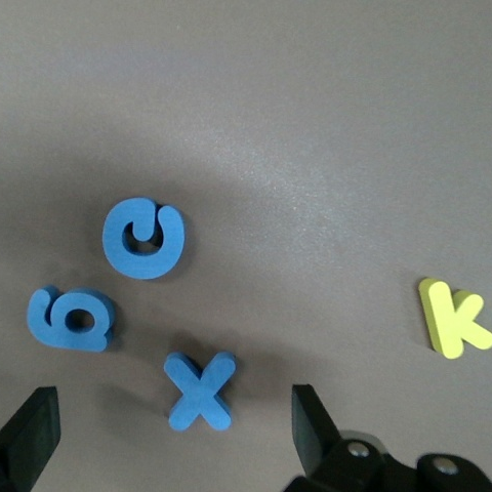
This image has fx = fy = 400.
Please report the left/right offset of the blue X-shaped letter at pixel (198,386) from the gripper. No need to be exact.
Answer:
right 1 cm
